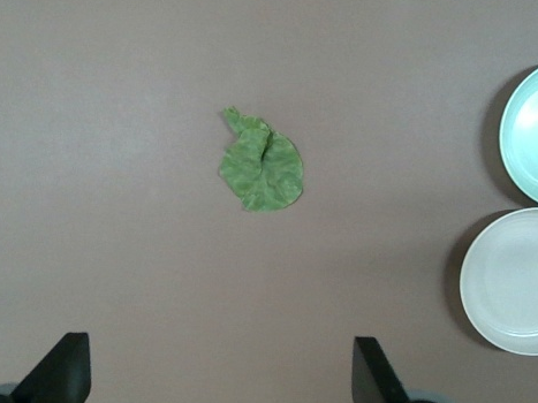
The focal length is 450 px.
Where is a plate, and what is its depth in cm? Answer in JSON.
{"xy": [537, 268], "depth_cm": 60.0}
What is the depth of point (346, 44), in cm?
59.2
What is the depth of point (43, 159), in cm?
61.5
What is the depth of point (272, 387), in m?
0.63
